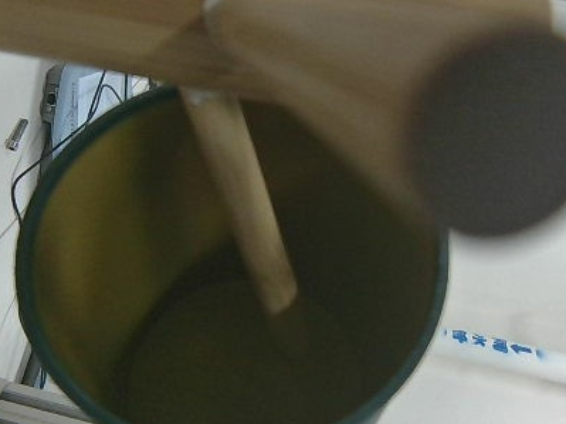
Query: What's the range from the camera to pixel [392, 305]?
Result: around 140 mm
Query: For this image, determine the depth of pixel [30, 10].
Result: around 104 mm
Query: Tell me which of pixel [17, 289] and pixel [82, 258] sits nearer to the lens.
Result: pixel [17, 289]
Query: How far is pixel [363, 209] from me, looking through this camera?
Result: around 141 mm
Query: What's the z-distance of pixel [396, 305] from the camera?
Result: around 138 mm
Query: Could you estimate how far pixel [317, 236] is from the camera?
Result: around 158 mm
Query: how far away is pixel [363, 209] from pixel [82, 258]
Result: around 60 mm
